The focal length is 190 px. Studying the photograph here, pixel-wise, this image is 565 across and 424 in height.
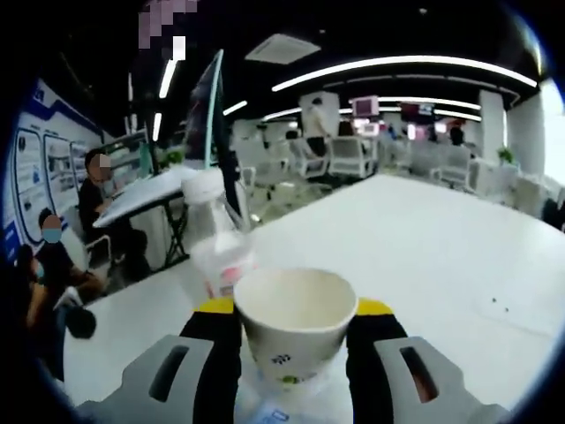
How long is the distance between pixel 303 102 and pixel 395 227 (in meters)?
4.80

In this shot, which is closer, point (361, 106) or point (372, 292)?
point (372, 292)

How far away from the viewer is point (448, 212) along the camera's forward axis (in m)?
0.39

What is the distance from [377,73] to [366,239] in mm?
5549

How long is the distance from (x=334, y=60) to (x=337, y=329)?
4.39 meters

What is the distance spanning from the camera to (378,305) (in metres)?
0.09

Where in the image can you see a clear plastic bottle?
(219, 240)

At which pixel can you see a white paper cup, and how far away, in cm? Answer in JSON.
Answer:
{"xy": [295, 329], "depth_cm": 6.7}

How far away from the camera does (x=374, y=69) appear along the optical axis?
3.41m

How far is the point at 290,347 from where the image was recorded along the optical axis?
70 mm

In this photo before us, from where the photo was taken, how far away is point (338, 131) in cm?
222.0

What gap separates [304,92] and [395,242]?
5.20 m

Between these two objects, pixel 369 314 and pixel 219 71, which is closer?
pixel 369 314

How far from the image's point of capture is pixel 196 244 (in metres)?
0.13

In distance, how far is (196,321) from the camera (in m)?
0.07

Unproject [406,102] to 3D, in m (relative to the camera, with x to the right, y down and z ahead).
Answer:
(1.837, -1.811, 2.187)

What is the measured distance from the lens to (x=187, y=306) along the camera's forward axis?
0.22 meters

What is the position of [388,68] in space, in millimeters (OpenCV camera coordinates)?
(2488, -3783, 3203)
